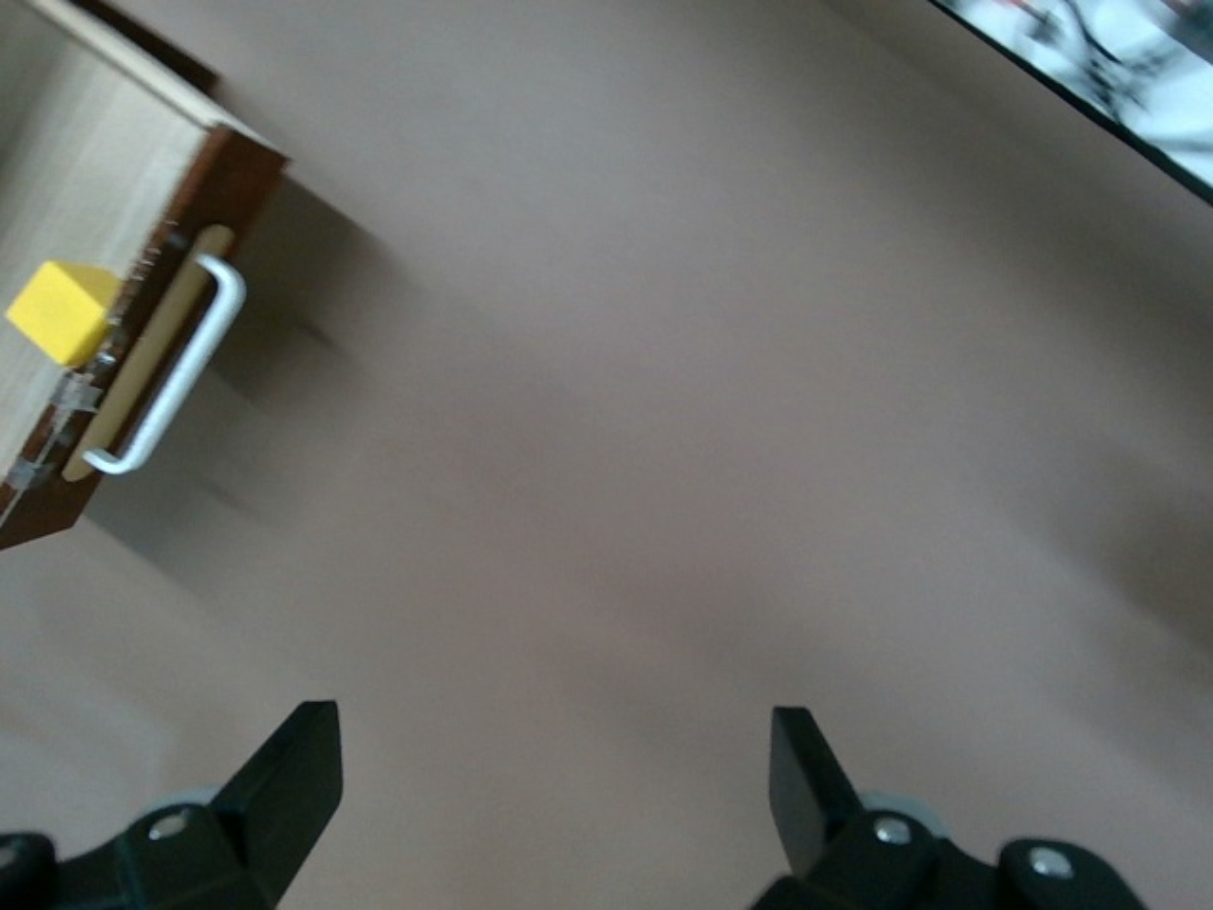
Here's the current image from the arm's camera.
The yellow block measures 56 mm across.
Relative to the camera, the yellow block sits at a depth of 460 mm.
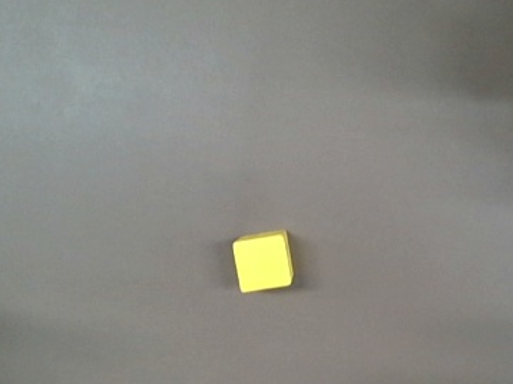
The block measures 56 mm across.
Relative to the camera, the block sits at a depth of 526 mm.
